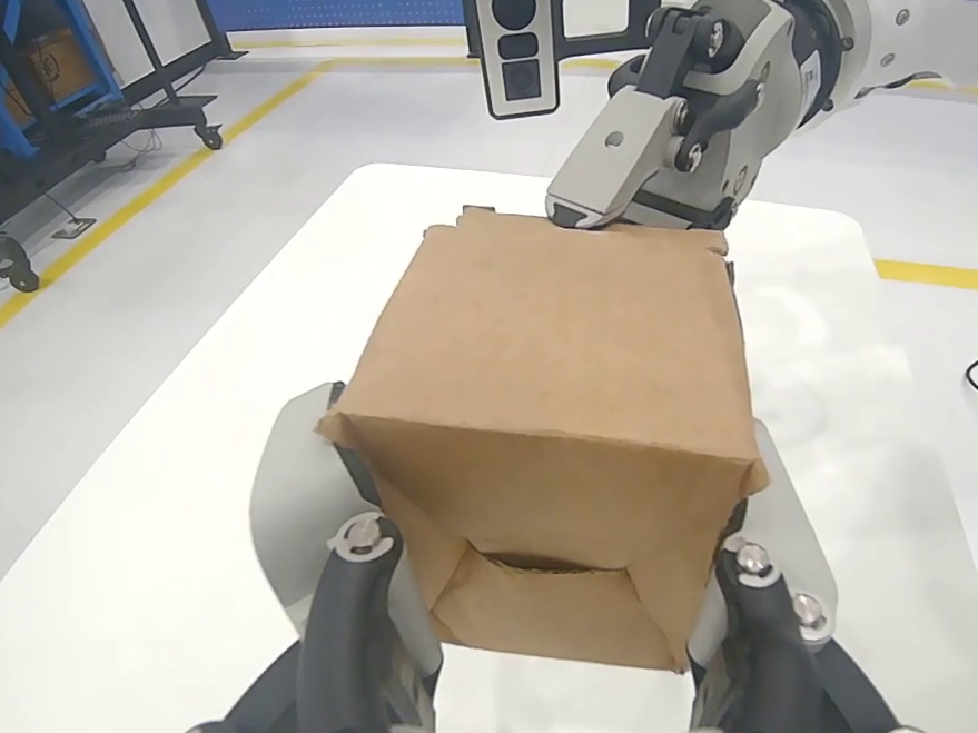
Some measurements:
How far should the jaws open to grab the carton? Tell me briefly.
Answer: The carton: about 80 mm.
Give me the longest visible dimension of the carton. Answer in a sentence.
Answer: I make the carton about 114 mm.
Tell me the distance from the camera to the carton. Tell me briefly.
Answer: About 106 mm.
